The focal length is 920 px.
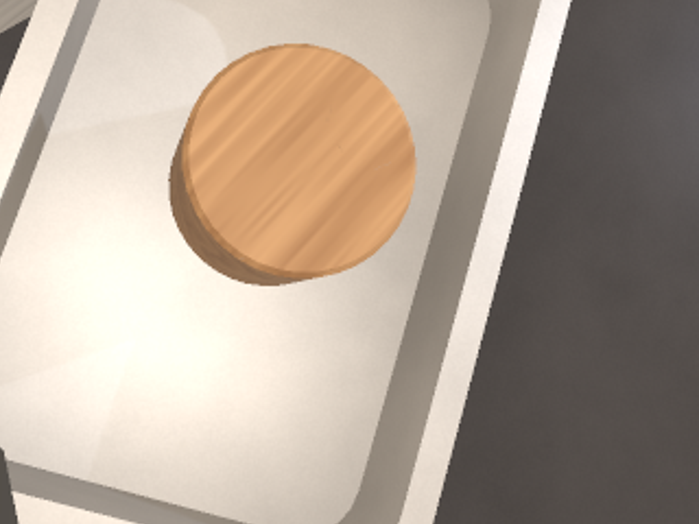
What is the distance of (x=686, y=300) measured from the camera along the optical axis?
0.266 m

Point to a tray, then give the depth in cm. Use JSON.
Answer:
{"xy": [92, 254], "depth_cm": 22.2}

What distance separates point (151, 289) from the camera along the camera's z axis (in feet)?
0.738

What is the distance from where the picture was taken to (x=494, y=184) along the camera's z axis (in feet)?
0.697

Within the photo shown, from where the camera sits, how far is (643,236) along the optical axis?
0.865 ft

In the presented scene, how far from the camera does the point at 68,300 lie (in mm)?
220

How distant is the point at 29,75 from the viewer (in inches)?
7.39

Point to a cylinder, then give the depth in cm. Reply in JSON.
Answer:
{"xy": [291, 167], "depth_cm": 18.9}

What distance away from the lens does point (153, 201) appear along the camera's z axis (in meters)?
0.226
